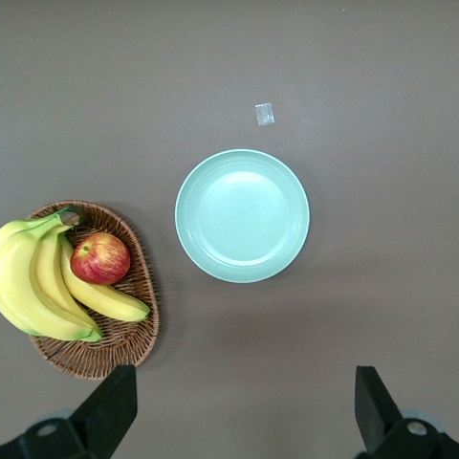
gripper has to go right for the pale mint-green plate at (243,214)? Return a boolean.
false
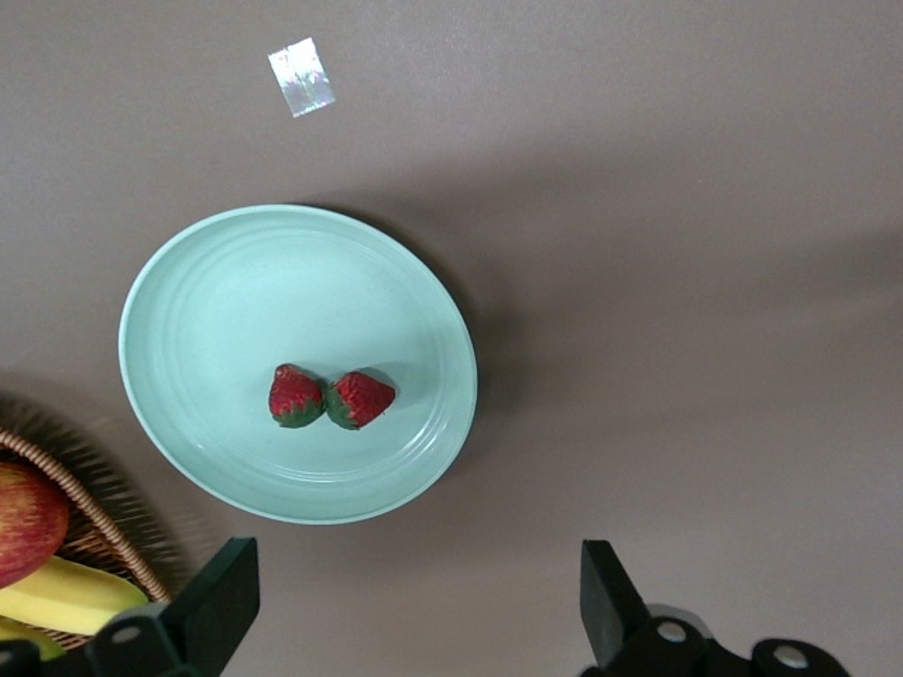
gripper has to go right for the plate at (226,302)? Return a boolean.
false
